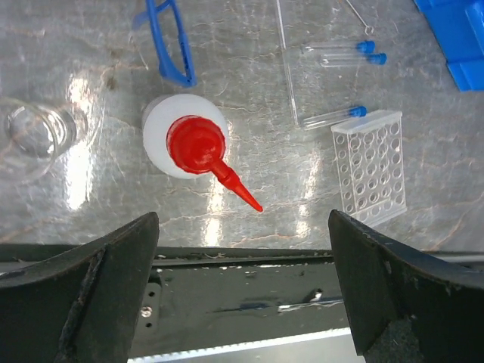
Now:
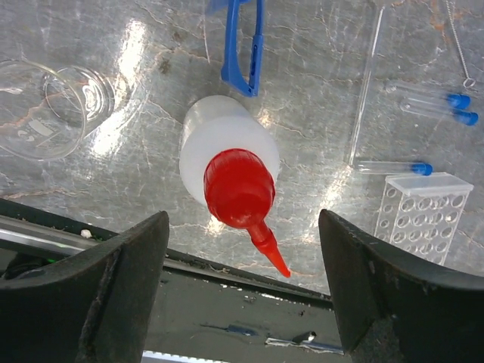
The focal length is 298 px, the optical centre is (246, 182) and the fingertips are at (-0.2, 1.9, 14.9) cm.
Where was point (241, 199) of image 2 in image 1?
[197, 143]
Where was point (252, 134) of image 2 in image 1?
[195, 103]
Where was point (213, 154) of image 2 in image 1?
[168, 126]
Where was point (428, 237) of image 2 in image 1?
[383, 167]
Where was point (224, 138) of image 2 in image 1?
[172, 111]
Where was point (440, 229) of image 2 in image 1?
[390, 157]
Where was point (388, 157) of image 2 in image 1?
[326, 110]
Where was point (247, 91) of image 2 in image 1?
[187, 82]
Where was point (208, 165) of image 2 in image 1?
[167, 135]
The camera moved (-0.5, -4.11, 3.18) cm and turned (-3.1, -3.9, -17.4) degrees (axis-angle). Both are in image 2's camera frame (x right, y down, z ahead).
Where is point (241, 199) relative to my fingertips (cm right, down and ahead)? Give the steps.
Match in image 1: (197, 143)
Lens distortion: small
With the camera's turn undone = (197, 143) rotated by (3.1, 3.9, 17.4) degrees = (233, 117)
Parallax in y = 117 − 199 = -82 px
Pixels from centre = 117 − 182 = -65 px
Depth = (focal length × move down − pixels from centre × move ahead) ÷ parallax = (298 × (-4.11) − (-65) × 3.18) ÷ (-82) = (-1224.78 − (-206.7)) ÷ (-82) = -1018.08 ÷ (-82) = 12.4 cm
Right of the camera = (x − centre x) × depth ÷ focal length = (241 − 246) × 12.4 ÷ 298 = -0.2 cm
Down from the camera = (y − centre y) × depth ÷ focal length = (199 − 182) × 12.4 ÷ 298 = 0.7 cm
Offset = (right, down, depth) − fingertips = (-0.2, 0.7, 12.4) − (-0.2, 1.9, 14.9) = (0.0, -1.2, -2.5) cm
If I closed now, would that point be between the fingertips? no
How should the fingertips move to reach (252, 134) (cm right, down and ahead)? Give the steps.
Match in image 1: (195, 103)
Lens distortion: small
With the camera's turn undone = (195, 103) rotated by (3.1, 3.9, 17.4) degrees = (243, 78)
Parallax in y = 78 − 134 = -56 px
Pixels from centre = 78 − 182 = -104 px
Depth = (focal length × move down − pixels from centre × move ahead) ÷ parallax = (298 × (-4.11) − (-104) × 3.18) ÷ (-56) = (-1224.78 − (-330.72)) ÷ (-56) = -894.06 ÷ (-56) = 16.0 cm
Right of the camera = (x − centre x) × depth ÷ focal length = (252 − 246) × 16.0 ÷ 298 = 0.3 cm
Down from the camera = (y − centre y) × depth ÷ focal length = (134 − 182) × 16.0 ÷ 298 = -2.6 cm
Offset = (right, down, depth) − fingertips = (0.3, -2.6, 16.0) − (-0.2, 1.9, 14.9) = (0.5, -4.5, 1.1) cm
If I closed now, would that point be between the fingertips? no
